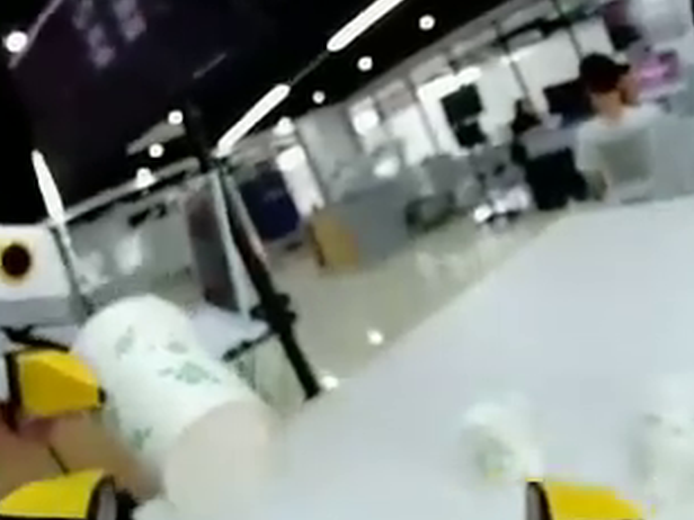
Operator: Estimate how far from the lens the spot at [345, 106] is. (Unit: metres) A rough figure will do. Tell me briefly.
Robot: 5.2 metres, roughly.
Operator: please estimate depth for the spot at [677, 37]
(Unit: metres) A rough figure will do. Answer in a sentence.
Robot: Its depth is about 2.2 metres.
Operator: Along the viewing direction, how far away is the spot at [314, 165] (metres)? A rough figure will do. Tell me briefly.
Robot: Somewhere near 5.3 metres.
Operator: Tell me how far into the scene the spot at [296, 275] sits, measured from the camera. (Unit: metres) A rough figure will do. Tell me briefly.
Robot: 5.4 metres.
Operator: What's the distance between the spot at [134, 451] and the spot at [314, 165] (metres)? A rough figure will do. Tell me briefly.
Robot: Looks like 5.3 metres.
